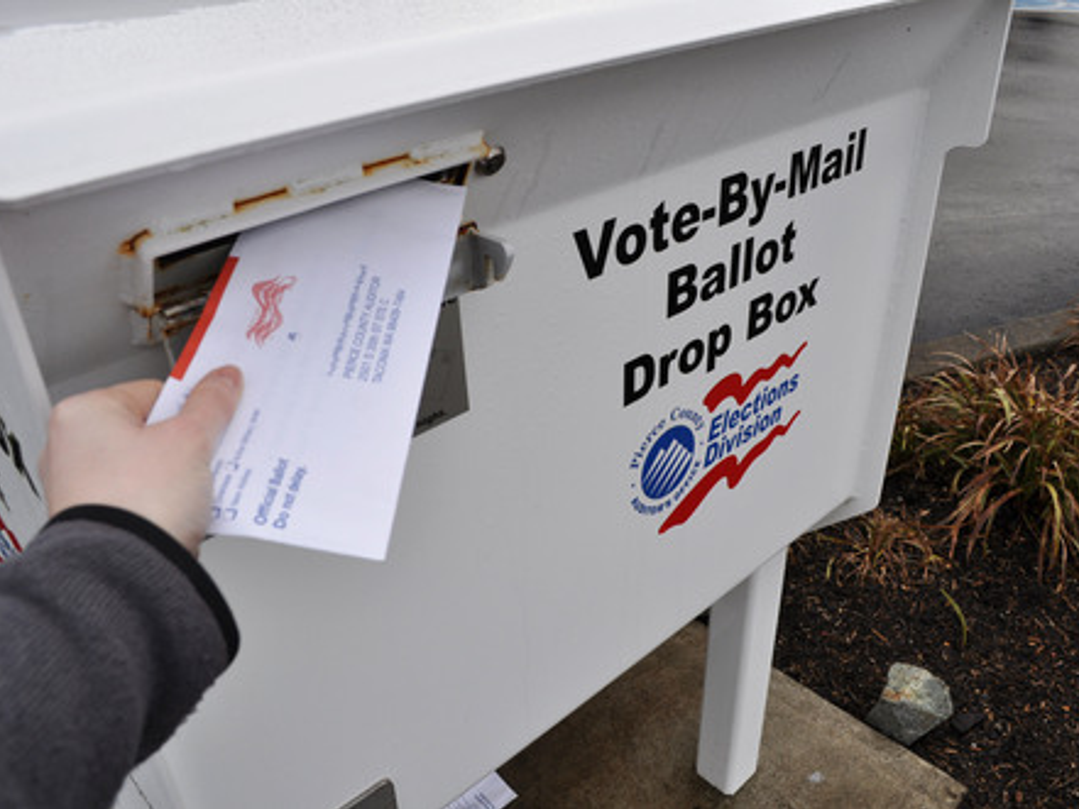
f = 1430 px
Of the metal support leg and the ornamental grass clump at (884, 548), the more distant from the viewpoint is the ornamental grass clump.
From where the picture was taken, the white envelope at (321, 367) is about 0.9 m away.
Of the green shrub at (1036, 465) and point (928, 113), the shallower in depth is point (928, 113).
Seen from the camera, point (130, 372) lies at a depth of 0.9 m.
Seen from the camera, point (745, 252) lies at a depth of 1.3 m.
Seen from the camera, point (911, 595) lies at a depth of 2.3 m.
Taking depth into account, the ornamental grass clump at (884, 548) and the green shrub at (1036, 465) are 0.3 m apart.
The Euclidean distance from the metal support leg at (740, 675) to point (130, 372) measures 1.0 m.
